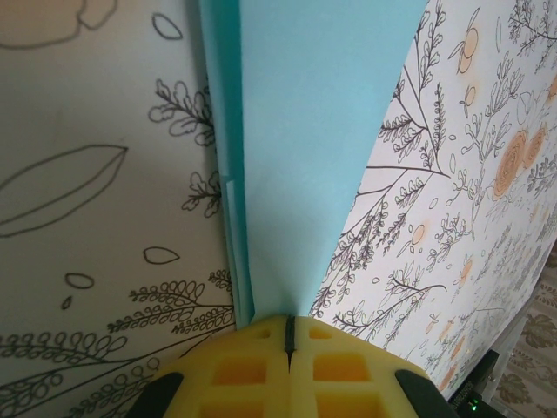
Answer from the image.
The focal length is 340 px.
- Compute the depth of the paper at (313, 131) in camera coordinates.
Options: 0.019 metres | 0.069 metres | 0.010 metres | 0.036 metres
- 0.069 metres
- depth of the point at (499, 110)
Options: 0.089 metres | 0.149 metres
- 0.149 metres
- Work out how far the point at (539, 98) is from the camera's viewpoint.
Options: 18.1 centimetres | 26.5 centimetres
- 18.1 centimetres
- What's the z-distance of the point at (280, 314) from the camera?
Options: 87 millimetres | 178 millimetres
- 87 millimetres
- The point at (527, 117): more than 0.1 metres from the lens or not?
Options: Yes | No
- Yes
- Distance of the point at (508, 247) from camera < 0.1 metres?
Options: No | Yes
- No
